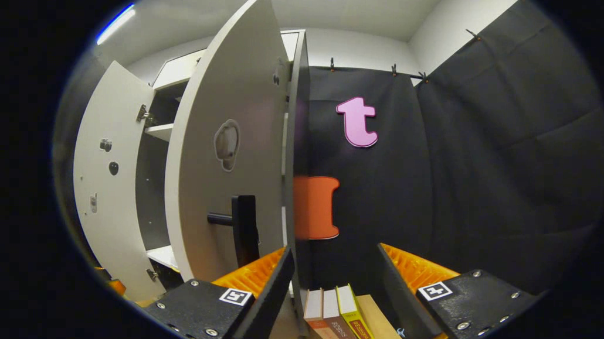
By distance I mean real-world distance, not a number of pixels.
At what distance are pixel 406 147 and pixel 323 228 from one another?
534 mm

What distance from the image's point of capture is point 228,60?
130 mm

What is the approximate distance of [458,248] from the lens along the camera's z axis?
0.47 metres

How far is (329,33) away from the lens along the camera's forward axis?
1.43 meters

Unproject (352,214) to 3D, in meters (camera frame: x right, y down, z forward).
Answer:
(0.198, 0.210, 0.719)

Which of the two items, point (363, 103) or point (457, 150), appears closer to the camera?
point (457, 150)

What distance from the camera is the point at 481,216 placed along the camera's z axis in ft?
1.28

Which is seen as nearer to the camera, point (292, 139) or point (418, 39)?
point (292, 139)

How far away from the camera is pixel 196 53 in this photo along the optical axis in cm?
42.2

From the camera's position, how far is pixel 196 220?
4.21 inches

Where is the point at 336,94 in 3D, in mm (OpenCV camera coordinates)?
(154, -403, 810)

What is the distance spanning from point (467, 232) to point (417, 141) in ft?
1.65

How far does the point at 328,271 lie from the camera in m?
0.69

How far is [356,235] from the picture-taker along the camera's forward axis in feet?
2.30

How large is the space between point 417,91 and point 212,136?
41.95 inches

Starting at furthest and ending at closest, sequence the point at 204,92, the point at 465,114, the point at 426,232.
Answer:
the point at 426,232 → the point at 465,114 → the point at 204,92

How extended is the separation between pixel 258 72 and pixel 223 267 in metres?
0.25

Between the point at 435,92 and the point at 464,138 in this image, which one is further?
the point at 435,92

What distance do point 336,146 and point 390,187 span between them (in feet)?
1.00

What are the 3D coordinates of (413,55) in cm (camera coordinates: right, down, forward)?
(107.8, -130.9, 130.8)

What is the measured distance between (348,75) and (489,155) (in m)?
0.79

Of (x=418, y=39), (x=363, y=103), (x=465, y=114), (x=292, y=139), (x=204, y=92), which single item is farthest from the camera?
(x=418, y=39)

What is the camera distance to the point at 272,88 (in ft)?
0.92
